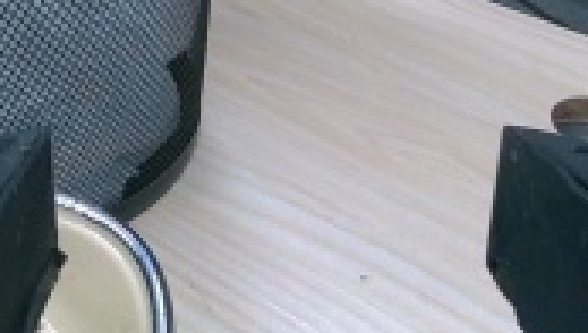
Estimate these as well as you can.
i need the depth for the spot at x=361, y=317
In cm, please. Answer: The camera is 30.9 cm from the spot at x=361, y=317.
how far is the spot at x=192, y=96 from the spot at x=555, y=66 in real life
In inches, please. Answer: My estimate is 8.9 in.
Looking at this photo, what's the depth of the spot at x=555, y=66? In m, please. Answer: It's roughly 0.452 m from the lens.
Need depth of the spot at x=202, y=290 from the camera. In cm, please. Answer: That's 31.1 cm.
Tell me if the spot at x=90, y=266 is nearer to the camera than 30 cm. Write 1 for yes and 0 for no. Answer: 1
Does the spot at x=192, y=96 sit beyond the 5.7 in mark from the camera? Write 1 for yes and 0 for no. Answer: 1
